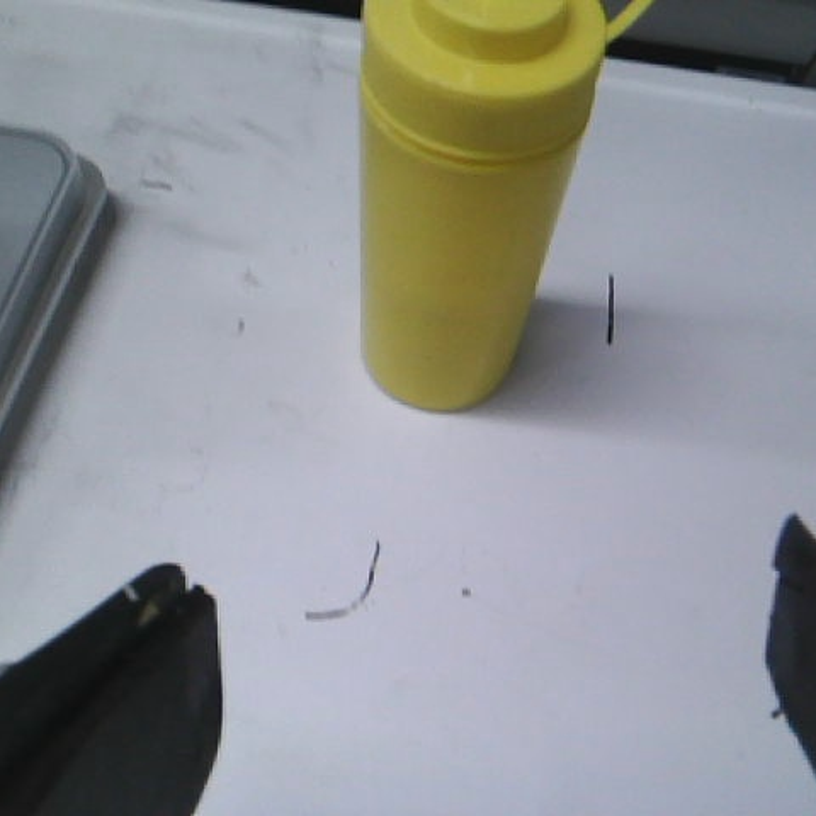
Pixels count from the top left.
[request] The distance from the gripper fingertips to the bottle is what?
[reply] about 0.129 metres
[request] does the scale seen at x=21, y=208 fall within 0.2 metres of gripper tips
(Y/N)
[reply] N
